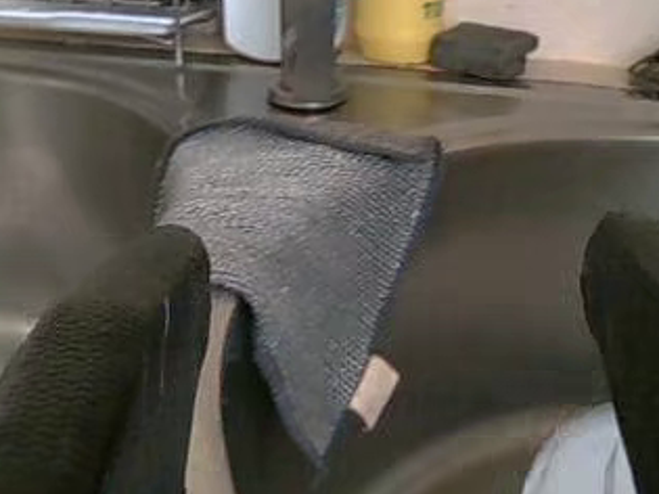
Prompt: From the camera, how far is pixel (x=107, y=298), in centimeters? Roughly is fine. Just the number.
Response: 8

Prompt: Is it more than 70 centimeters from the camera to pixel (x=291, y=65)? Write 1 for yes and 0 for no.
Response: 0

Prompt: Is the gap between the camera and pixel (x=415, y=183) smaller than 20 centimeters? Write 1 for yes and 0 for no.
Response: 0

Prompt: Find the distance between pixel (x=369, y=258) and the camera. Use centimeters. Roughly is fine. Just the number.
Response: 33

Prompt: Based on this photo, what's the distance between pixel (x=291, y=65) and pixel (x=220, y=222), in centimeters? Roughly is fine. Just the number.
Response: 12

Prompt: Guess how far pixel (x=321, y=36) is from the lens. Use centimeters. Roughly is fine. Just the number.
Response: 35

